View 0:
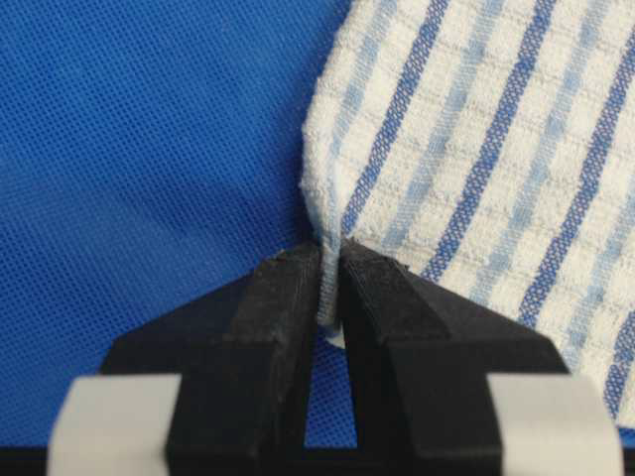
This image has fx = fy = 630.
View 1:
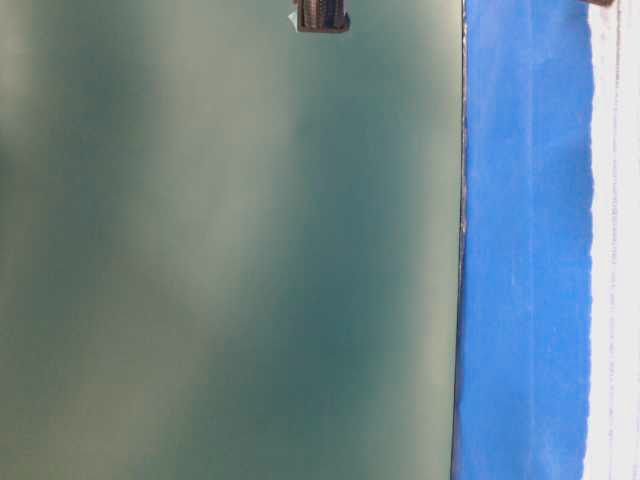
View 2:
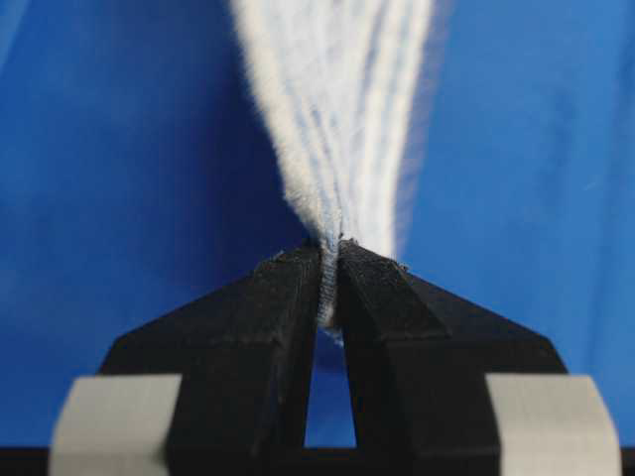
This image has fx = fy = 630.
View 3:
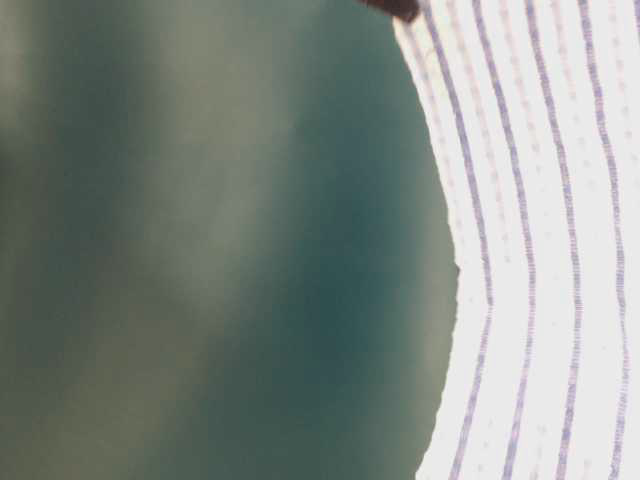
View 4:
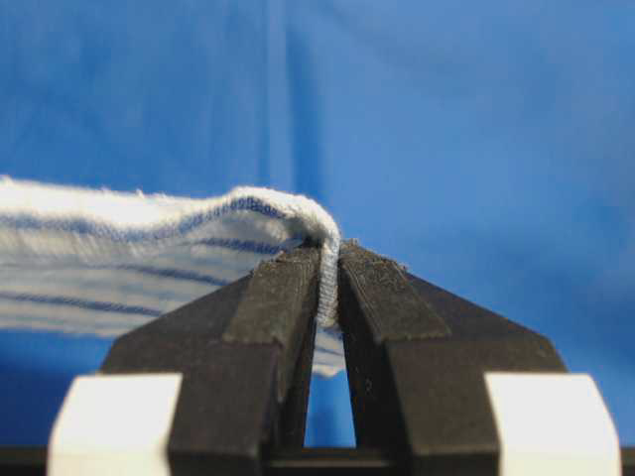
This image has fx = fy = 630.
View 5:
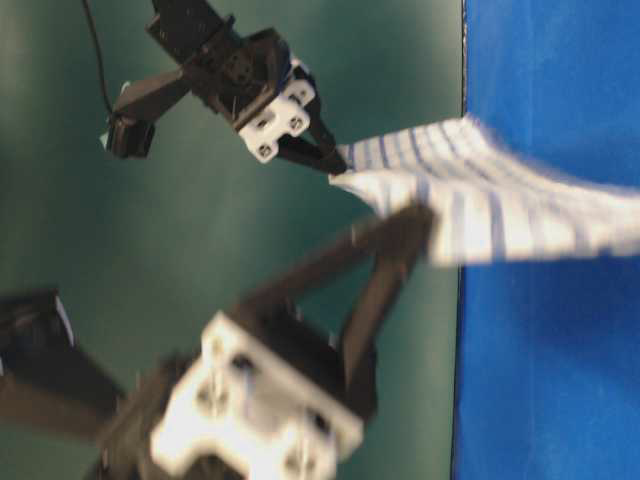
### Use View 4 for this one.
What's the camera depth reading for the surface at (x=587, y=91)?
386mm or so.

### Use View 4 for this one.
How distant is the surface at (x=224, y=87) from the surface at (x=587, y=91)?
Roughly 221mm.

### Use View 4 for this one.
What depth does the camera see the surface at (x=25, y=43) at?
I'd say 347mm.

